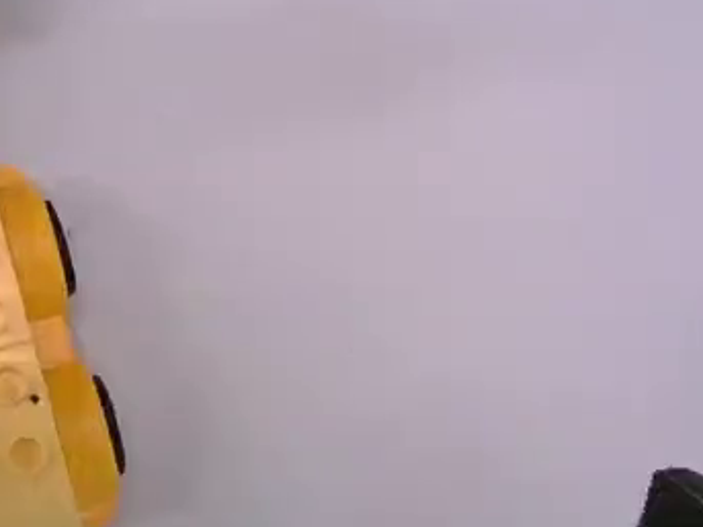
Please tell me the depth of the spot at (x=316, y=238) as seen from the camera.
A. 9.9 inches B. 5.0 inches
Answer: A
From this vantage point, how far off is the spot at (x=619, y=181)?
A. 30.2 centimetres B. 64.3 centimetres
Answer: A
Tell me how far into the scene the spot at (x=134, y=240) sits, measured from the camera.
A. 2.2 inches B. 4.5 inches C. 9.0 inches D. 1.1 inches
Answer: C
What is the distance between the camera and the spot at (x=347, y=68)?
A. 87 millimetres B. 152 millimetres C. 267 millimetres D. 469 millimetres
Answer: C
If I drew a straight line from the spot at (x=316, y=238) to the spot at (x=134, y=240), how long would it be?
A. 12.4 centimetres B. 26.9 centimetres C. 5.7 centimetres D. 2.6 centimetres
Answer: C
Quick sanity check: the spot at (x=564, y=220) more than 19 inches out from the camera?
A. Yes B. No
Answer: B
